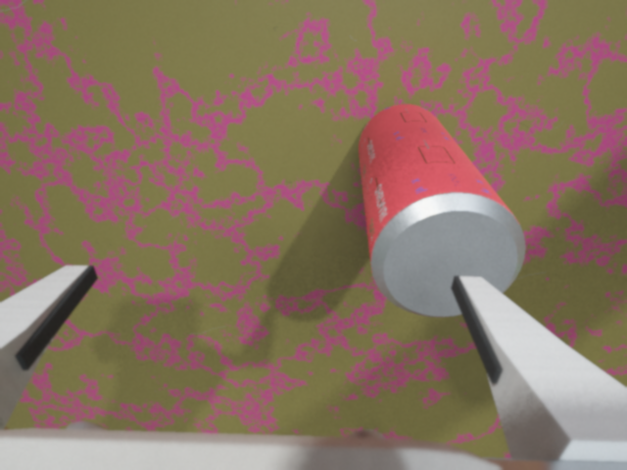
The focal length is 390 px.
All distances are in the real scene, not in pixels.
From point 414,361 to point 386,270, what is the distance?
0.799 feet

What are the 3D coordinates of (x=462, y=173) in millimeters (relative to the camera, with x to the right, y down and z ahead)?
(54, -22, 142)

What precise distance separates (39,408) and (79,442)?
1.626ft

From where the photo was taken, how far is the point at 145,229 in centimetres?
29.6

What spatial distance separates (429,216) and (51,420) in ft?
1.62

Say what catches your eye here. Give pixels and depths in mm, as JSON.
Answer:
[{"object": "can", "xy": [431, 214], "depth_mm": 126}]

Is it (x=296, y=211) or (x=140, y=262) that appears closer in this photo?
(x=296, y=211)

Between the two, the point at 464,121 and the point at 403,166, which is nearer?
the point at 403,166

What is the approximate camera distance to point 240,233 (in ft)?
0.96

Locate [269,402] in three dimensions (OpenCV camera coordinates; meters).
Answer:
(-0.044, 0.168, 0.394)

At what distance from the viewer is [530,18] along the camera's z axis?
0.693 ft

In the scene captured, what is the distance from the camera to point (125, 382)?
391 millimetres

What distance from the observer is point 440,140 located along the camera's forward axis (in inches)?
6.90

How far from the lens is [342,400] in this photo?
15.16 inches

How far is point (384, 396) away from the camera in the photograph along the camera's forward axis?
37.7 cm

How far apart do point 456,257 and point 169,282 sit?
252 millimetres

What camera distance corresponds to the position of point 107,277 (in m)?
0.32
